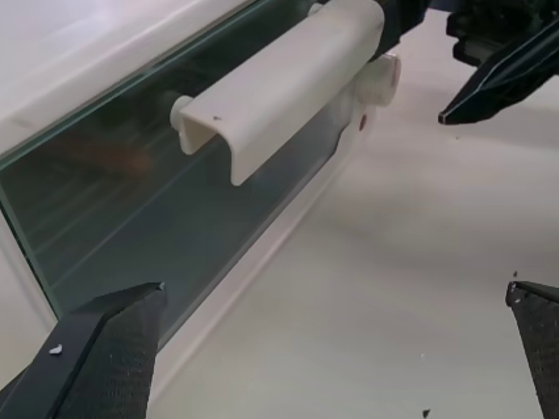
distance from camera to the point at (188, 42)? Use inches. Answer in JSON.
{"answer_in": 7.5}
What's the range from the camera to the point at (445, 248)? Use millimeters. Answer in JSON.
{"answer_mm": 345}
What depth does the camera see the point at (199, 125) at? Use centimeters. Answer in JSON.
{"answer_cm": 18.1}
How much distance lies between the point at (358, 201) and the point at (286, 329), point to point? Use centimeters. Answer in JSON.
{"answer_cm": 12.4}
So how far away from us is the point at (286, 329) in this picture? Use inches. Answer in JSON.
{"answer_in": 11.7}
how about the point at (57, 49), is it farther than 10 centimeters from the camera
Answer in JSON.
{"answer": true}
